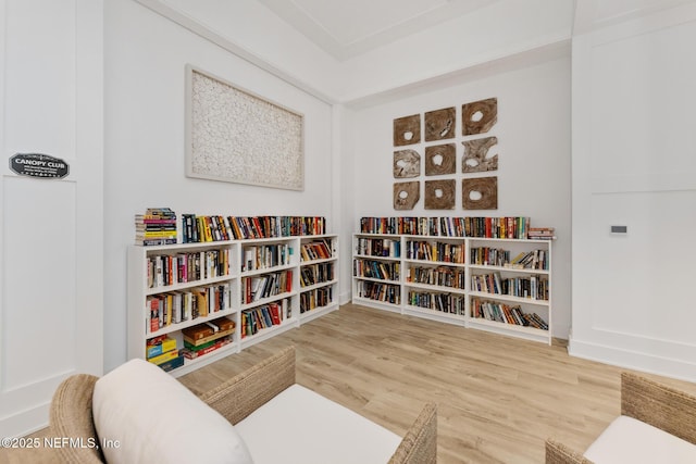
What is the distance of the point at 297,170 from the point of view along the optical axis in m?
3.66

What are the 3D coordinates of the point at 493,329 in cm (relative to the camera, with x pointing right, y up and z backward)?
(155, -105, -317)

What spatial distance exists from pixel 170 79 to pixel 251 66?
92 centimetres

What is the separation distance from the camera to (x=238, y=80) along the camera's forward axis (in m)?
2.97

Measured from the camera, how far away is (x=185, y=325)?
7.72 feet

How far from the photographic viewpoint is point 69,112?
6.12 ft

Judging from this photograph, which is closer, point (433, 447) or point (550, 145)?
point (433, 447)

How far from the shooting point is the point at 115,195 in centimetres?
218

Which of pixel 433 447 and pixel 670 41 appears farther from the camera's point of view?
pixel 670 41

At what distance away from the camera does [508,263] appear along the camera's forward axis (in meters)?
3.19

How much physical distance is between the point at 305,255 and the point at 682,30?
12.4ft

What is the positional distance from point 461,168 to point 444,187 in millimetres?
290

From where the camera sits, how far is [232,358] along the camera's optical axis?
262cm

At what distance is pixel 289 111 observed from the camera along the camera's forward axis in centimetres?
352

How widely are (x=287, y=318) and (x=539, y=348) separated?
8.32 ft

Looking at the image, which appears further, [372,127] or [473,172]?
[372,127]

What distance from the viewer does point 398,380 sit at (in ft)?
7.34

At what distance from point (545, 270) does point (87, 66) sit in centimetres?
405

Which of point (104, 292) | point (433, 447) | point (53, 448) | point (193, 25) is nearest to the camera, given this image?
point (53, 448)

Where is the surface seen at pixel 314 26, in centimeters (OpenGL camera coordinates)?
(-38, 238, -344)

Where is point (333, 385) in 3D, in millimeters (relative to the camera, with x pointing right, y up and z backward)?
(-108, -1123, -2172)

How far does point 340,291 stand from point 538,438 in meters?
2.78

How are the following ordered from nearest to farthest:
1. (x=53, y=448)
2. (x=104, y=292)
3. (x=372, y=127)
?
1. (x=53, y=448)
2. (x=104, y=292)
3. (x=372, y=127)
